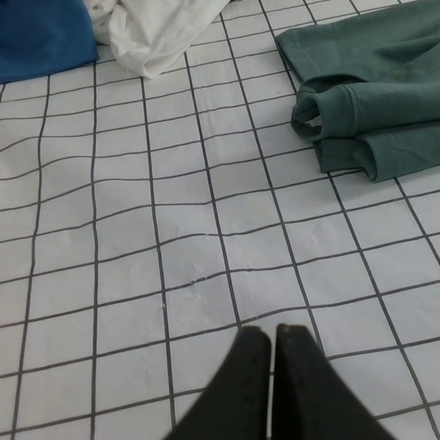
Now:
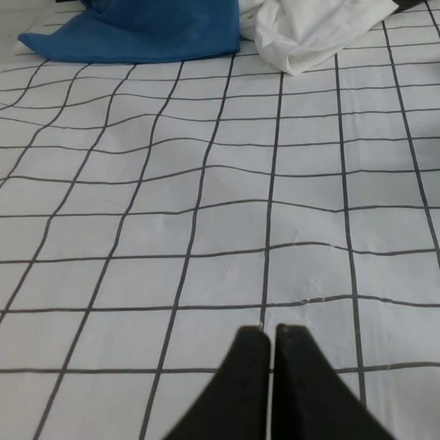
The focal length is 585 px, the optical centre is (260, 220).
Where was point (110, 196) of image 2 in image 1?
[16, 220]
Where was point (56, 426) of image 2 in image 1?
[27, 413]
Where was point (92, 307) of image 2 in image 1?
[28, 319]
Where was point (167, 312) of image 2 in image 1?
[90, 311]
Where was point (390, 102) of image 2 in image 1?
[235, 97]
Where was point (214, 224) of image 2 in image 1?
[112, 232]
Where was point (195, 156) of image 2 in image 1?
[83, 173]
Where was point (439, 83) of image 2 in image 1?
[272, 73]
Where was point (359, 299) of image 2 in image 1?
[231, 273]
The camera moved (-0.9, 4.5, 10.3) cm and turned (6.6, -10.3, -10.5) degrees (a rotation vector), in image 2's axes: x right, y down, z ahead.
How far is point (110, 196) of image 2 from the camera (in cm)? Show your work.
Match in image 1: (16, 220)
Lens distortion: small
With the camera's turn undone = (16, 220) rotated by (-6.6, 10.3, 10.5) degrees = (129, 253)
Shift in y = 253 − 196 = 57 px
Pixels from centre = 253 − 220 = 33 px
Depth = (focal length × move down − pixels from centre × move ahead) / shift = (585 × 4.5 − 33 × 10.3) / 57 = (2632.5 − 339.9) / 57 = 2292.6 / 57 = 40.2 cm
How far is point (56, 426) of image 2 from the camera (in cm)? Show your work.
Match in image 1: (27, 413)
Lens distortion: small
With the camera's turn undone = (27, 413) rotated by (-6.6, 10.3, 10.5) degrees = (99, 440)
Shift in x = 99 − 56 = 43 px
Pixels from centre = 99 − 260 = -161 px
Depth = (focal length × move right − pixels from centre × move ahead) / shift = (585 × (-0.9) − (-161) × 10.3) / 43 = (-526.5 − (-1658.3)) / 43 = 1131.8 / 43 = 26.3 cm
